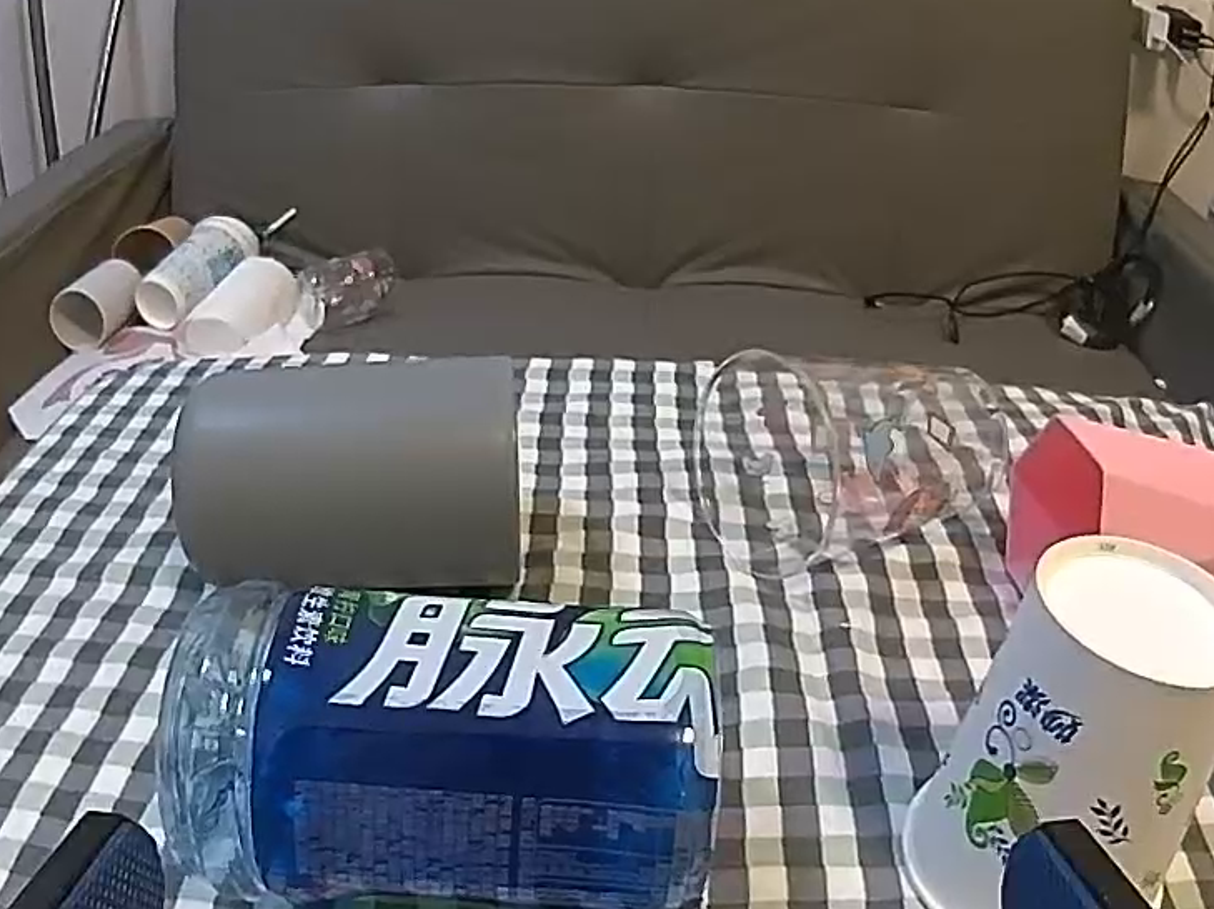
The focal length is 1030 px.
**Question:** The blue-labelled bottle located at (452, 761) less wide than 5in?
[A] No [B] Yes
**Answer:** [B]

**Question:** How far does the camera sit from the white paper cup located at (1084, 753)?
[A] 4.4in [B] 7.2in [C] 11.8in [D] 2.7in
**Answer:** [B]

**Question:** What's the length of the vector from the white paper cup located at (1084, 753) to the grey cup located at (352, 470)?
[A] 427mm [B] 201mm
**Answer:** [B]

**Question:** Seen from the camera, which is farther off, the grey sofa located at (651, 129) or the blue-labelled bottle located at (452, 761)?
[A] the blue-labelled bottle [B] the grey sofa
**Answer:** [B]

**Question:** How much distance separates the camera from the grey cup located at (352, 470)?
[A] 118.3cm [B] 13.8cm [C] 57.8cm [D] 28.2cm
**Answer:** [D]

